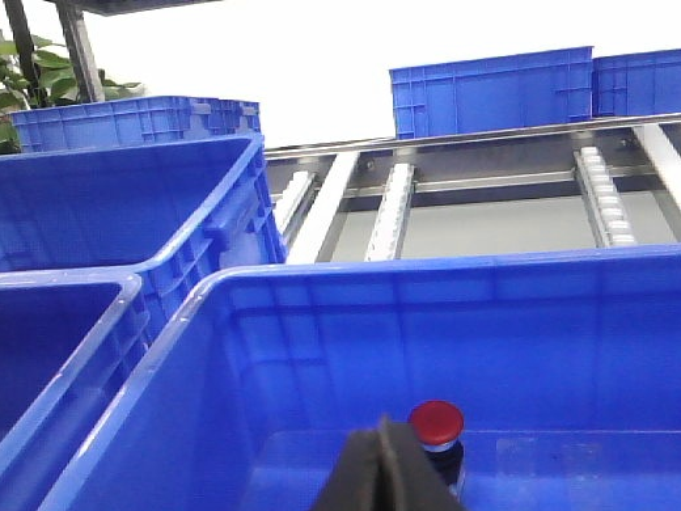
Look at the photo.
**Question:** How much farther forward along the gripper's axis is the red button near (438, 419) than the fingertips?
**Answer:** Roughly 28.8 cm

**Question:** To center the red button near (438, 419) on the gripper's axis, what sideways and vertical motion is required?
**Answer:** 4.3 cm to the right and 16.1 cm down

